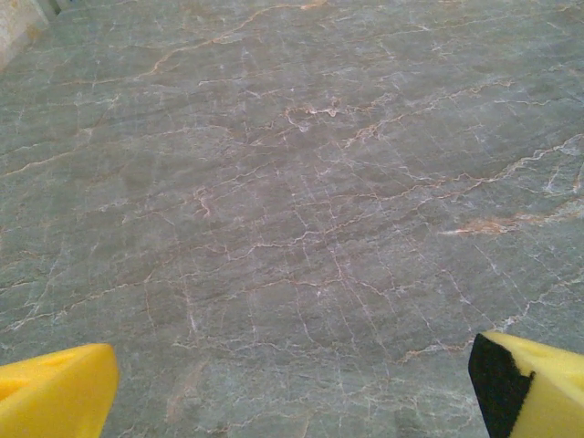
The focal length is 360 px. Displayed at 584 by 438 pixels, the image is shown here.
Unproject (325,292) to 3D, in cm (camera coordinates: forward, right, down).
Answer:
(17.0, 1.8, 3.4)

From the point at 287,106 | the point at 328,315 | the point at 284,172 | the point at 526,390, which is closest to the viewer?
the point at 526,390

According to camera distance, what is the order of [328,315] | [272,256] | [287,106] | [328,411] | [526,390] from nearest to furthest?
[526,390] < [328,411] < [328,315] < [272,256] < [287,106]

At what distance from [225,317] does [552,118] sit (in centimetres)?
23.5

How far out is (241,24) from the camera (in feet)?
1.105

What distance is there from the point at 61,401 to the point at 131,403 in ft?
0.285

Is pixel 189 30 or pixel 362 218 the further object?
pixel 189 30

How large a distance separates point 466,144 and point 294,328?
0.155 meters

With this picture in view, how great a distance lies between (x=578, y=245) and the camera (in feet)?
0.570

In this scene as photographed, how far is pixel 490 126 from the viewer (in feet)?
0.747

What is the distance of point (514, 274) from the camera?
0.167 metres

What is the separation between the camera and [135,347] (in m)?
0.162

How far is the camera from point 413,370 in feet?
0.480

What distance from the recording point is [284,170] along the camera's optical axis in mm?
219

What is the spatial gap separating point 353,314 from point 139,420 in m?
0.099

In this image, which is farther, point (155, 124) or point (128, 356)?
point (155, 124)

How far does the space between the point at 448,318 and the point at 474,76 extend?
7.55 inches

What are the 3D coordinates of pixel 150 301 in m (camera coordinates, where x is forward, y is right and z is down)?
(0.175, -0.067, 0.040)

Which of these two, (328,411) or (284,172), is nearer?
(328,411)

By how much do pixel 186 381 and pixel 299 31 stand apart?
0.296m

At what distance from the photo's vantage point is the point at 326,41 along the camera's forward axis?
0.305 m

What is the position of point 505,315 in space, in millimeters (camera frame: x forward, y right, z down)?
(156, 96, 42)

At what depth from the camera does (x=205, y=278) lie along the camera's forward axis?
17.9 centimetres
